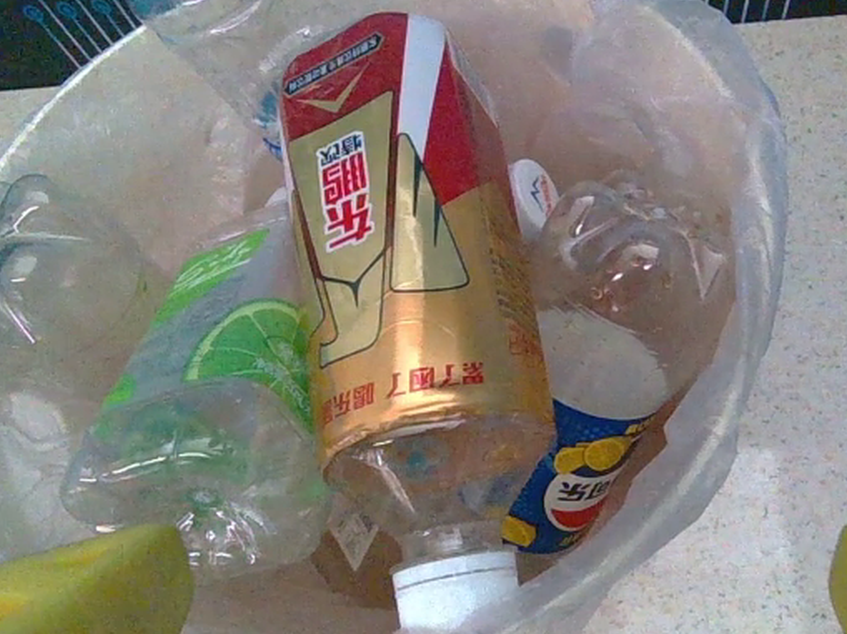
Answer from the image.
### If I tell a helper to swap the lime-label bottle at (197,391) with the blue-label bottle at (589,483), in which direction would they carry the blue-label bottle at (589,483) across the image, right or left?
left

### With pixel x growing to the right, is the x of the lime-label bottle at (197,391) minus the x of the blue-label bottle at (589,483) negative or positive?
negative

